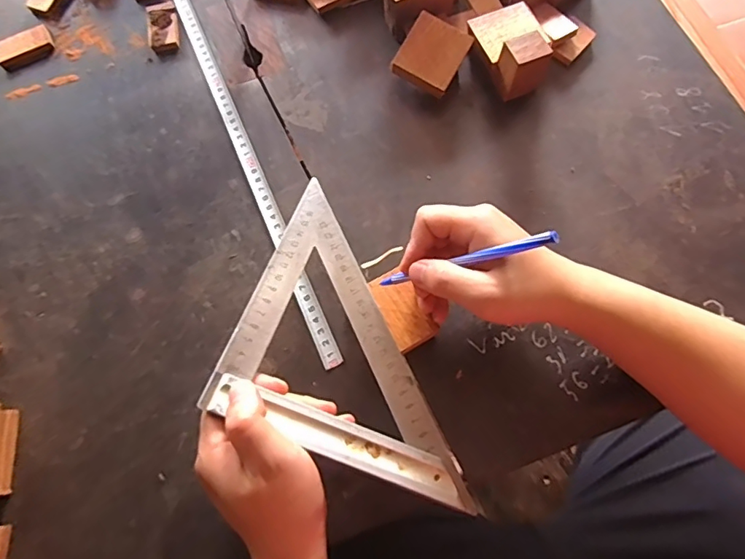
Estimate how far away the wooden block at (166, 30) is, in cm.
51.6
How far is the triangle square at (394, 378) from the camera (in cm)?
34.3
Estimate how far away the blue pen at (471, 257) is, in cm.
33.4
